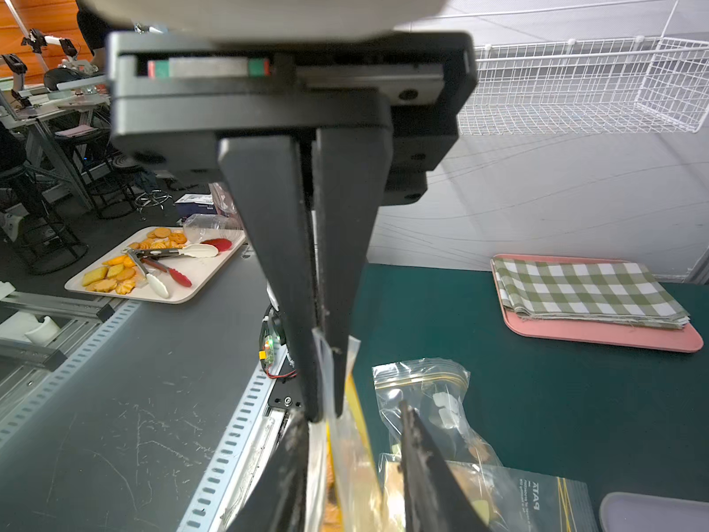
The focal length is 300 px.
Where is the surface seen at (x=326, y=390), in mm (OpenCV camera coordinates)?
(-9, 36, 94)

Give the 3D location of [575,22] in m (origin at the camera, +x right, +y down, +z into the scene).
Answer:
(0.342, -0.353, 0.459)

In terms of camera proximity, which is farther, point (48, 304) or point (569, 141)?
point (48, 304)

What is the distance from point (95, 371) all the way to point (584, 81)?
97.3 cm

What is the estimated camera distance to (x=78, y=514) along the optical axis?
1.267 feet

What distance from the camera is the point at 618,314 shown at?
0.567m

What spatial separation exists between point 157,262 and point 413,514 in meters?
0.856

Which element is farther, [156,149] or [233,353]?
[233,353]

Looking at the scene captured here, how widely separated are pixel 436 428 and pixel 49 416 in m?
0.612

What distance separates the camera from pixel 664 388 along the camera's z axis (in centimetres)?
47.4

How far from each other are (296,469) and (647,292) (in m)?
0.797

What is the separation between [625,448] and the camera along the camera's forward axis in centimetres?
41.5

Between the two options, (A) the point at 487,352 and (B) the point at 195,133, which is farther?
(A) the point at 487,352

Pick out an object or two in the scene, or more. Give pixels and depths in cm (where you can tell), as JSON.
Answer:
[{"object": "bag film", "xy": [343, 442]}, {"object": "pink tray", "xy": [602, 334], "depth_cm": 54.3}]

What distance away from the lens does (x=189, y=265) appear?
748mm

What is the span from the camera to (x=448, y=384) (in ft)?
1.359

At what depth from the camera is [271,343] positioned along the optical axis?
1.817 ft

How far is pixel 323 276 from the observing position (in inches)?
3.41
